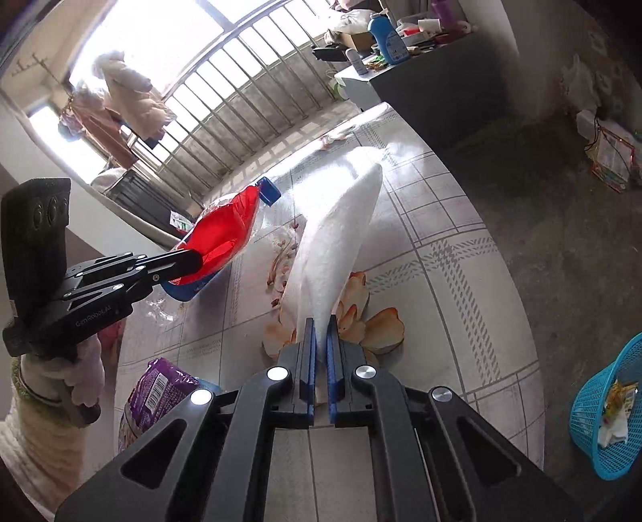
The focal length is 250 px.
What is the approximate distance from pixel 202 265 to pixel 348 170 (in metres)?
0.178

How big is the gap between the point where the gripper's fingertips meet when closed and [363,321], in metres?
0.041

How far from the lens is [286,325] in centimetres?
19.3

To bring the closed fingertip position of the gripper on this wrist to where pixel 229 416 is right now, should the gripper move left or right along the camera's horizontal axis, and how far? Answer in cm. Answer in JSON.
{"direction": "left", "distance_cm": 2.8}

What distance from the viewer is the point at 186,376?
6.37 inches

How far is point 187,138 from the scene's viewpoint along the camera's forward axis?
185.6 centimetres

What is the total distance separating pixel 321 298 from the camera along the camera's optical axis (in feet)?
0.381

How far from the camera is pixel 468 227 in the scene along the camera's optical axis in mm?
154

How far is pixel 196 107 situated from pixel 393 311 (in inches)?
92.56

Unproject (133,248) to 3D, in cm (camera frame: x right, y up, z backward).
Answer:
(-108.0, 10.1, -114.0)

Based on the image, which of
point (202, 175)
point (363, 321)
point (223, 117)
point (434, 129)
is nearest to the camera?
point (363, 321)

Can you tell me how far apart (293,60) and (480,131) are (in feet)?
5.241

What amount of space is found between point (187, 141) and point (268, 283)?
235.1cm

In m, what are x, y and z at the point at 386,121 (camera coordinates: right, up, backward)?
(0.083, 0.177, -0.259)

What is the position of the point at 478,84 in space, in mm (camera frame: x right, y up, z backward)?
(627, 711, -611)

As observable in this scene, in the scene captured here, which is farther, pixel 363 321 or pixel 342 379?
pixel 363 321

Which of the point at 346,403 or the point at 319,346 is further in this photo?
the point at 319,346

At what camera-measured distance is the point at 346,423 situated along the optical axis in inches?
2.54

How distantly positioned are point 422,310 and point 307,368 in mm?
89

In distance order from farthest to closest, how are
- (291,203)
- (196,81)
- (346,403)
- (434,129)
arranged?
1. (196,81)
2. (434,129)
3. (291,203)
4. (346,403)

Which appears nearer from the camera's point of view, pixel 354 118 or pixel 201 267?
pixel 201 267

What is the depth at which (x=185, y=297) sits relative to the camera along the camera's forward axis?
0.938 ft

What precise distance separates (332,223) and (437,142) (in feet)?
3.043

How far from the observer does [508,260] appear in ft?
1.698

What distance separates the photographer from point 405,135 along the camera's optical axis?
233 millimetres

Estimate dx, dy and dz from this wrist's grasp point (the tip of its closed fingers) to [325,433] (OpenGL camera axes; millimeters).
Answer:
(3, -70, -2)

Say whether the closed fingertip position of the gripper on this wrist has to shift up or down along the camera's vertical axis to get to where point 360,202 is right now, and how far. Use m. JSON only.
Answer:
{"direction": "up", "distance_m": 0.075}
